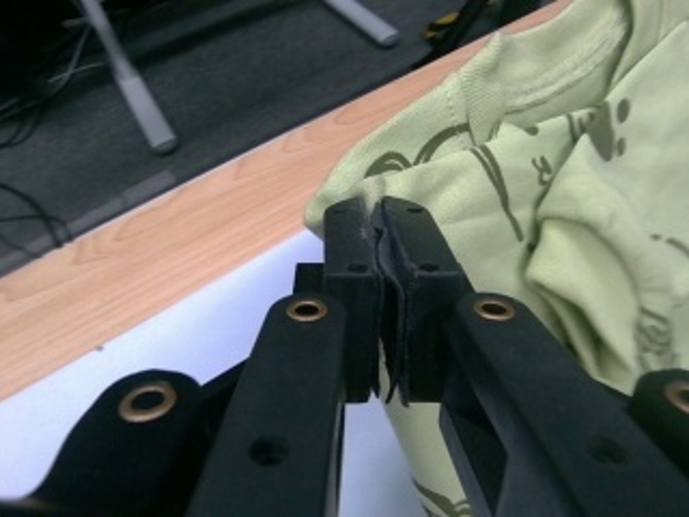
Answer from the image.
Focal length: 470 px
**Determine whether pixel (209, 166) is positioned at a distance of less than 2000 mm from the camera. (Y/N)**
Y.

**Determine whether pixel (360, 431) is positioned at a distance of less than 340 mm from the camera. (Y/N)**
Y.

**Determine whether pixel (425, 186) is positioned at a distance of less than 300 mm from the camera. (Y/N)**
Y.

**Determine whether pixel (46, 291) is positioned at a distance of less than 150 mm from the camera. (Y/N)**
N.

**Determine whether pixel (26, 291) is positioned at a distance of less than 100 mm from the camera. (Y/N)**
N.

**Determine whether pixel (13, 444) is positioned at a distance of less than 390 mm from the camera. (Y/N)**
Y.

